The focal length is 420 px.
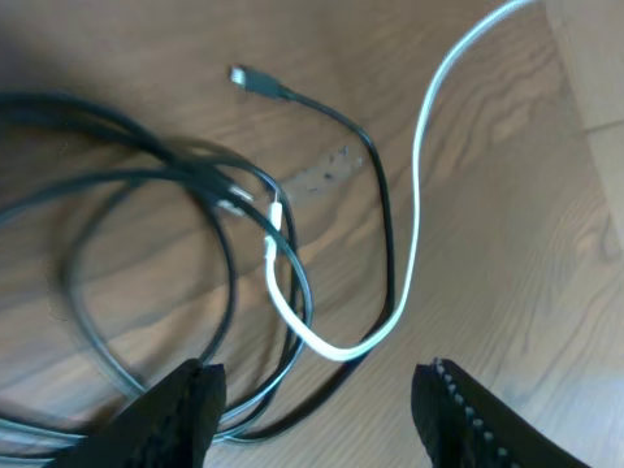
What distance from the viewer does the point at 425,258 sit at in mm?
306

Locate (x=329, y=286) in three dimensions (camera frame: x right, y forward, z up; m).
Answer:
(0.010, 0.245, -0.030)

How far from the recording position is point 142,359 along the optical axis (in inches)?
6.90

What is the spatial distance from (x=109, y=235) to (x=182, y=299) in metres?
0.041

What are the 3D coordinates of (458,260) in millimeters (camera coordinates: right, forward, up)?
(116, 333, -21)

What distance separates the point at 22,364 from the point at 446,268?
0.268 metres

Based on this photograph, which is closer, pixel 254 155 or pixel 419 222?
pixel 254 155

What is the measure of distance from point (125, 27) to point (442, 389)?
0.198 meters

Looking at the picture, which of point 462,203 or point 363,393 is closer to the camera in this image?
point 363,393

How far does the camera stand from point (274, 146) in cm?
23.4

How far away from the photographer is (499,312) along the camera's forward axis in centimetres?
36.3

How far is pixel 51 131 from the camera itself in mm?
166

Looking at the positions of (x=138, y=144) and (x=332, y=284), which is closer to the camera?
(x=138, y=144)

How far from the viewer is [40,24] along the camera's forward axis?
17.0 centimetres

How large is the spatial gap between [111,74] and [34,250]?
0.082 m

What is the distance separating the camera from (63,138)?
0.553ft

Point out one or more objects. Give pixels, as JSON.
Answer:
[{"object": "black cord", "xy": [382, 207]}, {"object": "white cable", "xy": [417, 195]}]

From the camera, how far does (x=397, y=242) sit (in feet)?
0.946
